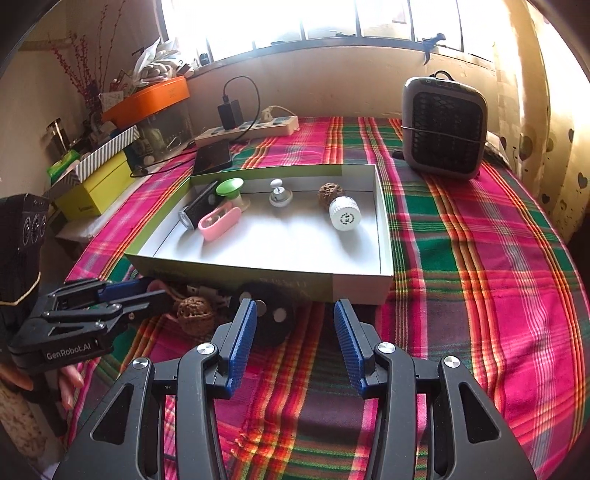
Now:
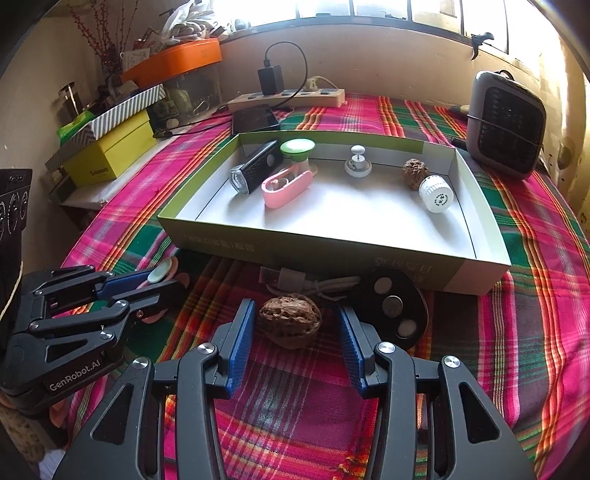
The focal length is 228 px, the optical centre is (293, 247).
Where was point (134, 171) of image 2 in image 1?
[116, 208]
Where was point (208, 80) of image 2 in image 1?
[178, 116]
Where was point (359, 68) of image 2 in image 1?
[314, 91]
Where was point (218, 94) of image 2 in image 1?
[189, 129]
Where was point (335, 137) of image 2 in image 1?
[262, 173]
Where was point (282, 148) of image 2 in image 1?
[217, 189]
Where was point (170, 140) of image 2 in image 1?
[145, 179]
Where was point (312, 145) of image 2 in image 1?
[241, 183]
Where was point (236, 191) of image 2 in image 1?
[185, 228]
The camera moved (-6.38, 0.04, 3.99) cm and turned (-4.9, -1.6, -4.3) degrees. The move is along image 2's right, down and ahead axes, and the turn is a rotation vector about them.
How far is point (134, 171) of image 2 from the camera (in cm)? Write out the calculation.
In image 1: (116, 208)
Lens distortion: too large to triangulate
Estimated depth: about 32.9 cm
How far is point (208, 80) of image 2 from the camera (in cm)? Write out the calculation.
In image 1: (178, 116)
Lens distortion: too large to triangulate
Estimated depth: about 46.9 cm
